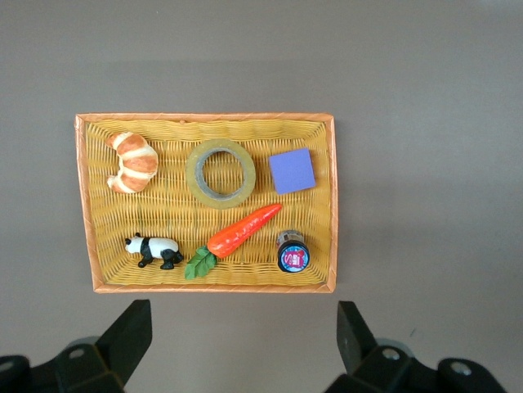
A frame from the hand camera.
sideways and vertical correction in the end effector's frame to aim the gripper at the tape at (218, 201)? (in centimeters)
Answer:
Left 6.3 centimeters; up 3.0 centimeters
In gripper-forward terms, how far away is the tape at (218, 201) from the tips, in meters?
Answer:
Roughly 0.346 meters
